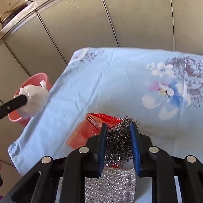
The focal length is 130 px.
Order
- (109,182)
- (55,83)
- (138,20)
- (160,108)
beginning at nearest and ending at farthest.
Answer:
1. (109,182)
2. (160,108)
3. (55,83)
4. (138,20)

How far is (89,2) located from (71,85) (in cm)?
52.8

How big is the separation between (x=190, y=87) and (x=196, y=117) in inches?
2.77

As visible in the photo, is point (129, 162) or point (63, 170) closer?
point (63, 170)

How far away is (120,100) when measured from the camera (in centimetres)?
25.8

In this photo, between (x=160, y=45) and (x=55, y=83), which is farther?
(x=160, y=45)

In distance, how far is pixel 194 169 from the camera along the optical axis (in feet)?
0.17

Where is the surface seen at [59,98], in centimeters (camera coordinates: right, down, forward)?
(-11.8, -0.8, 33.5)

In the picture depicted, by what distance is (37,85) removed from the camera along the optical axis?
1.644 ft

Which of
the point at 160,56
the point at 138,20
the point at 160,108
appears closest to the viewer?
the point at 160,108

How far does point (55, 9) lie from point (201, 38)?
1.04 m

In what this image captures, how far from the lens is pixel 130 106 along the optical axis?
0.792 ft

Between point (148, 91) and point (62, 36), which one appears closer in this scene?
point (148, 91)

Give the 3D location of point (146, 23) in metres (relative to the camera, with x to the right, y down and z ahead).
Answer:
(0.262, -0.476, 0.618)

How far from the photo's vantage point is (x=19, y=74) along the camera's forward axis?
2.741 ft

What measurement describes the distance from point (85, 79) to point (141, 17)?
57.3cm

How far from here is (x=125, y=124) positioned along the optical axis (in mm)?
136

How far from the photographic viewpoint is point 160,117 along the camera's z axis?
0.674 feet

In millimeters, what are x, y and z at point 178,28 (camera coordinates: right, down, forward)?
(494, -486, 607)

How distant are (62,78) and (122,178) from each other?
1.043 ft

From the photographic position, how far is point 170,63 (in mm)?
256

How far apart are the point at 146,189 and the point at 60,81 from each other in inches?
13.80

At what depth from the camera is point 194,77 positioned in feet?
0.70
